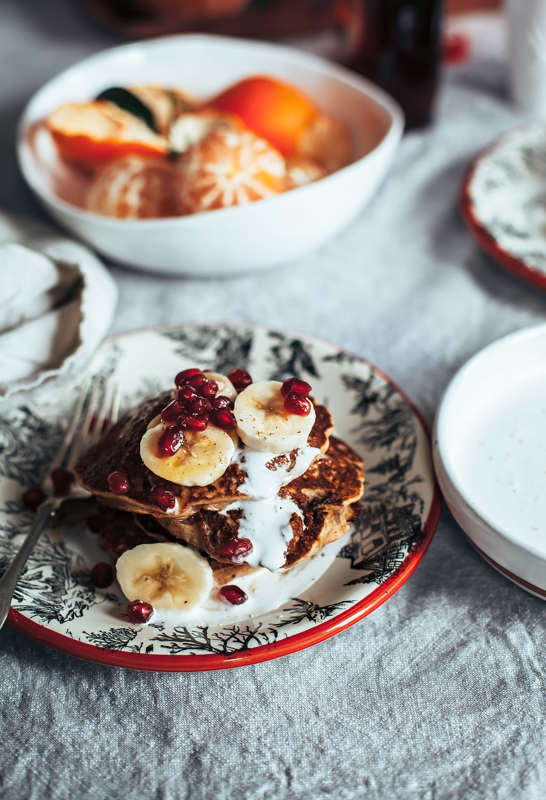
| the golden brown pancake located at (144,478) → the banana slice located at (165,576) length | 3.6 centimeters |
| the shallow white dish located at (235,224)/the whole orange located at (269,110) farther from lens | the whole orange |
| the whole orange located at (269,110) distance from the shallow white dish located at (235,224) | 10.9 centimeters |
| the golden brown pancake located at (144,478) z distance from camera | 34.2 centimeters |
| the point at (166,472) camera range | 33.0 centimeters |
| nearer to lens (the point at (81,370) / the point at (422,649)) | the point at (422,649) |
